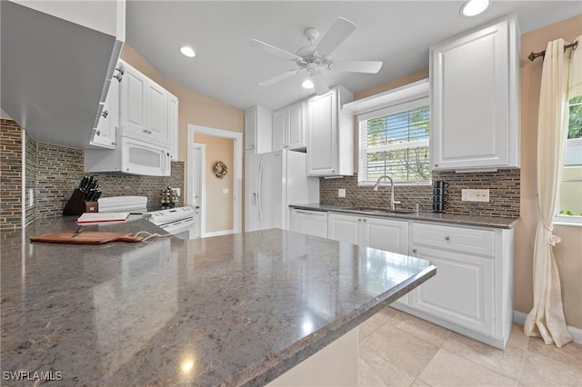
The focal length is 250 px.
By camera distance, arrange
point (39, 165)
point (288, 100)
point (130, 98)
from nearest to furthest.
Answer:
1. point (39, 165)
2. point (130, 98)
3. point (288, 100)

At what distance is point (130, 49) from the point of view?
2.82 m

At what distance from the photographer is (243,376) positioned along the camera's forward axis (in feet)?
0.98

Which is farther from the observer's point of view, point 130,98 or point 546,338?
point 130,98

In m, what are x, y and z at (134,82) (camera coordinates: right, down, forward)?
(-1.60, -1.13, 2.51)

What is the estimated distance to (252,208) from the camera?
386 centimetres

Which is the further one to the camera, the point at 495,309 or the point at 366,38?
the point at 366,38

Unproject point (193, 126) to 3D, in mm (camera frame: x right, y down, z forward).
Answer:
(-1488, -1018, 3746)

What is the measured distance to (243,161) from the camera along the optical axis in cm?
422

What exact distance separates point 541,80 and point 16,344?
2989mm

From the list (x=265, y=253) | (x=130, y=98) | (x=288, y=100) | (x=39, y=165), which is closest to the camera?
(x=265, y=253)

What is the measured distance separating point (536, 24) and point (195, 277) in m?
2.99

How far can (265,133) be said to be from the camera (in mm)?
4027

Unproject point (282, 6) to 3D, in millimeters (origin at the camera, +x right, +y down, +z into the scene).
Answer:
(-69, -1489, 1961)

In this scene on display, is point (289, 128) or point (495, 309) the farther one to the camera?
point (289, 128)

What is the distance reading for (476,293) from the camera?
180 cm

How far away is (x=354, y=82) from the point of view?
304 cm

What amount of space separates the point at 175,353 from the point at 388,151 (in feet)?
10.1

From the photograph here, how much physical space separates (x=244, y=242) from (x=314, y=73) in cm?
173

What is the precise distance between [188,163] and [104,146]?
154cm

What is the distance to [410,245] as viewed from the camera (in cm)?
210

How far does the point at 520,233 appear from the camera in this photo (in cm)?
203

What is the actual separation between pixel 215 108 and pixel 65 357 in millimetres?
4090
